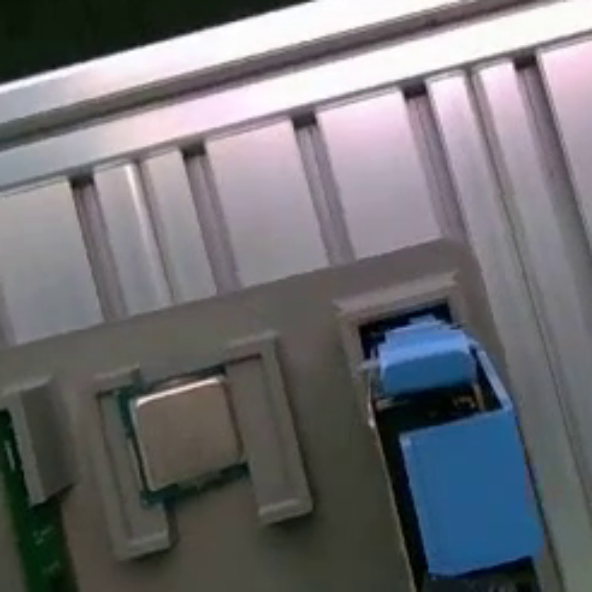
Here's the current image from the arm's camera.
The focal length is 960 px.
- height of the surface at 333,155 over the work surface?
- 0.0 cm
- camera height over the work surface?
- 32.7 cm
